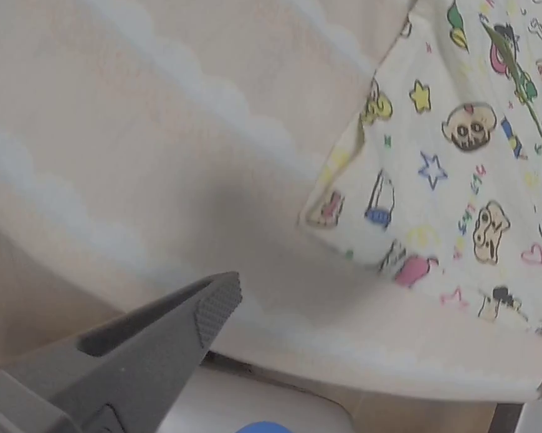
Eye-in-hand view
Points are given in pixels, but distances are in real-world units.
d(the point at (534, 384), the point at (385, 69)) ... 14.0 inches
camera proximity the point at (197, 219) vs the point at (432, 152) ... the point at (197, 219)
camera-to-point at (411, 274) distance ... 7.4 inches
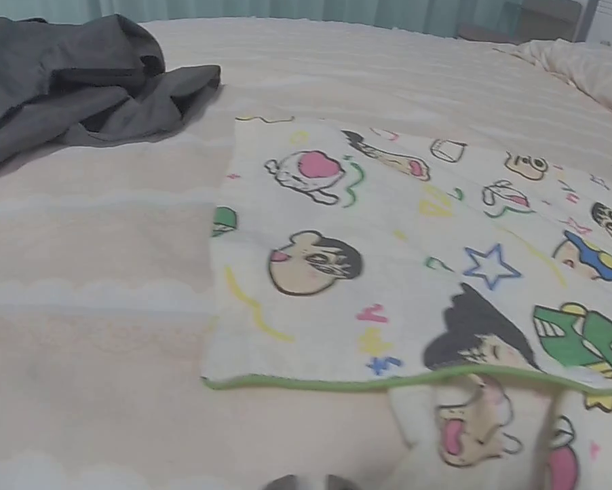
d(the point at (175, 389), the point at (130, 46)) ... 13.2 inches
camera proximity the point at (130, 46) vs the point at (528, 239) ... the point at (528, 239)
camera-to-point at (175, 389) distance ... 4.3 inches
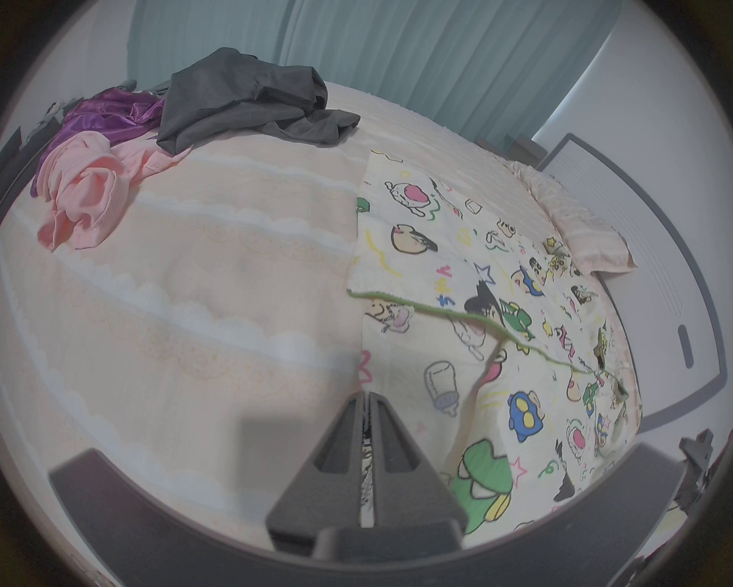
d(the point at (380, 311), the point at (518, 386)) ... 5.1 inches
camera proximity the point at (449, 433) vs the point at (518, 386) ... the point at (449, 433)
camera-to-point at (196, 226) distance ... 4.2 inches
